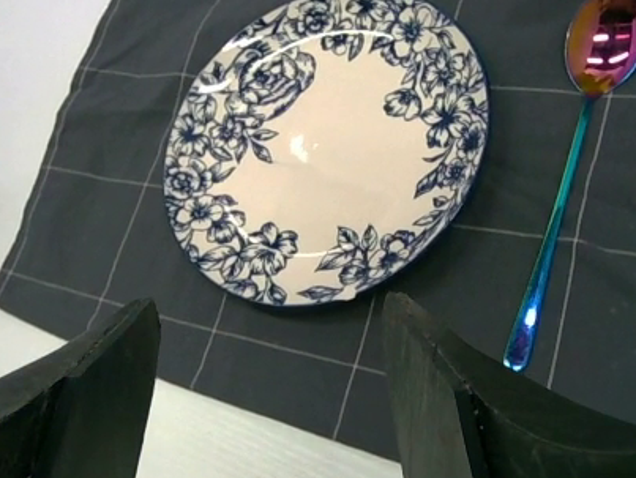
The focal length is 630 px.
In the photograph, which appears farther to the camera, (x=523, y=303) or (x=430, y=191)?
(x=430, y=191)

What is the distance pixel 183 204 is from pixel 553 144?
0.228 metres

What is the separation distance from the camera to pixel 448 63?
367 mm

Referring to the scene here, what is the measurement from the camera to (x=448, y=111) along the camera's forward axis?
0.362 metres

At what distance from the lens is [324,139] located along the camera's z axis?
1.289ft

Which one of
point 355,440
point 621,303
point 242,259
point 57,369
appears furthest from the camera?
point 242,259

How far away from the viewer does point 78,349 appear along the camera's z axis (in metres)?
0.107

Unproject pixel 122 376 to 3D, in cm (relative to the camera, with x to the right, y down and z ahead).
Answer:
(-3.7, 2.6, 11.5)

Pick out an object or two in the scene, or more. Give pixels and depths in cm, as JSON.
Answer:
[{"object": "plate", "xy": [329, 145], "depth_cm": 39.0}]

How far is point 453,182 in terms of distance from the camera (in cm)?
34.1

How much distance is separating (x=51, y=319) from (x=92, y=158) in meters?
0.125

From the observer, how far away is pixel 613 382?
29.4 centimetres

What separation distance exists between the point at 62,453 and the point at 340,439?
0.870ft

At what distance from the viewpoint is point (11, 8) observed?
0.598 metres

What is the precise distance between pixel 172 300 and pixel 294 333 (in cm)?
9.2

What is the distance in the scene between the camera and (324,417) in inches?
13.52

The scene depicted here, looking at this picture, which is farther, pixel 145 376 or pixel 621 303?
pixel 621 303

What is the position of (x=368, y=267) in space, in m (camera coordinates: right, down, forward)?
(0.028, 0.016, 0.347)
